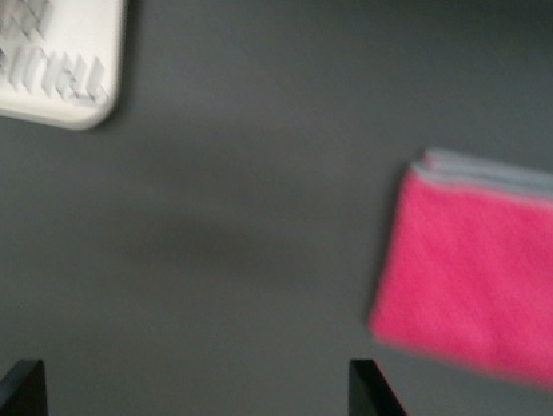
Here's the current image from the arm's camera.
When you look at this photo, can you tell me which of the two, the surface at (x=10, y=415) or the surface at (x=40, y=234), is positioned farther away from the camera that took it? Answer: the surface at (x=40, y=234)
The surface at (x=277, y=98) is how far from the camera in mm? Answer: 334mm
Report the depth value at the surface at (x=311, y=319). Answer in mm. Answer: 365mm
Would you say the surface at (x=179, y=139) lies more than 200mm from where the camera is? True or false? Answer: true
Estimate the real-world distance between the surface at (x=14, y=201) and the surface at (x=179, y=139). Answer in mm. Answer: 151mm
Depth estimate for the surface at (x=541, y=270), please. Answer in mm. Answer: 315mm
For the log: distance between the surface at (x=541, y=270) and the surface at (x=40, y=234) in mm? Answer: 347mm
